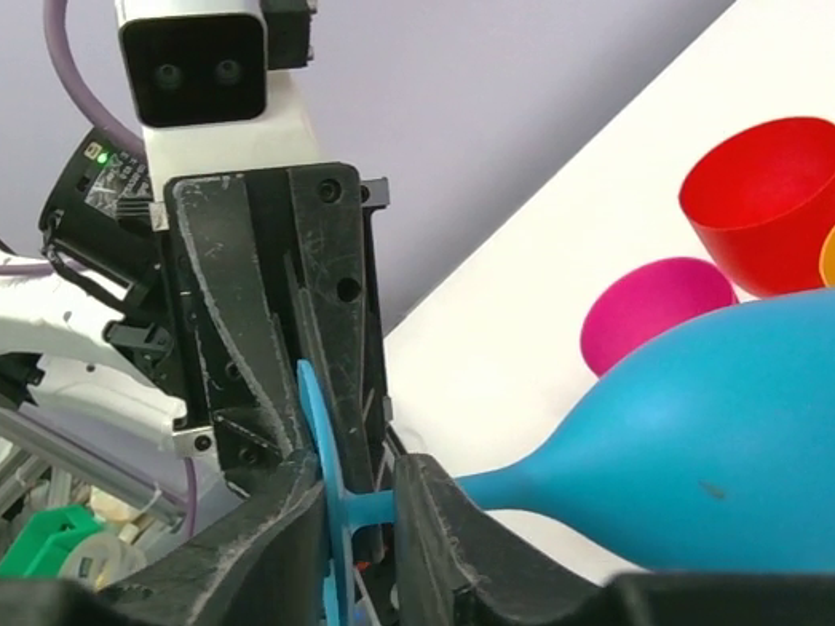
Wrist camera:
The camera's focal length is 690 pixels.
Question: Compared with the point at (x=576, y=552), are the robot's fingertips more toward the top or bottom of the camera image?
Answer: top

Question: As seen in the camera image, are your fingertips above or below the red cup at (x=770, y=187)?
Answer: below

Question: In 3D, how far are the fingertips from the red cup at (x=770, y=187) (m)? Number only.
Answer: 0.371

